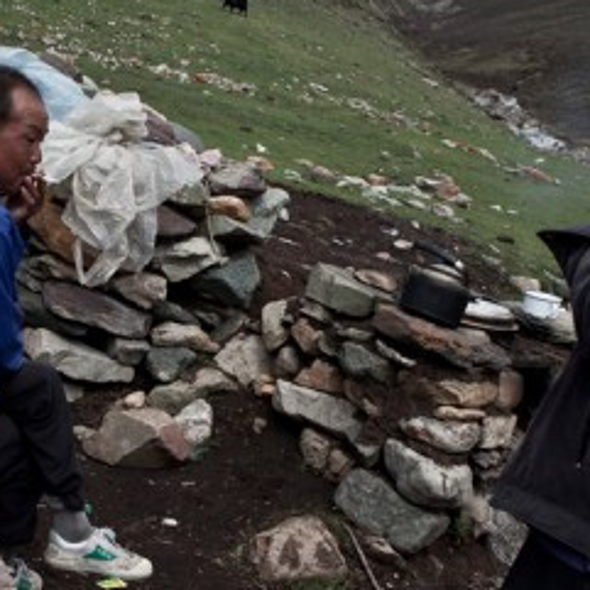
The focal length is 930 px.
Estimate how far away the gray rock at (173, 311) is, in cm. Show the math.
Endpoints: (152, 312), (198, 318)
Actual span ≈ 31.7 cm
Apparent span = √((198 − 152)² + (318 − 312)²) = 46 px
Distance = focal length × actual span ÷ apparent span = 930 × 31.7 ÷ 46 = 640.9 cm
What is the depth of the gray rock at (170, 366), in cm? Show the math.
Endpoints: (143, 363), (194, 363)
Actual span ≈ 33.7 cm
Apparent span = 194 − 143 = 51 px
Distance = focal length × actual span ÷ apparent span = 930 × 33.7 ÷ 51 = 614.5 cm
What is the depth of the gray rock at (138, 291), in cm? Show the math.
Endpoints: (115, 278), (166, 301)
Actual span ≈ 37.1 cm
Apparent span = √((166 − 115)² + (301 − 278)²) = 56 px
Distance = focal length × actual span ÷ apparent span = 930 × 37.1 ÷ 56 = 616.1 cm
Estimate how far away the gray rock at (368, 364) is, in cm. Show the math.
Endpoints: (337, 355), (392, 369)
Actual span ≈ 33.4 cm
Apparent span = √((392 − 337)² + (369 − 355)²) = 57 px
Distance = focal length × actual span ÷ apparent span = 930 × 33.4 ÷ 57 = 544.9 cm
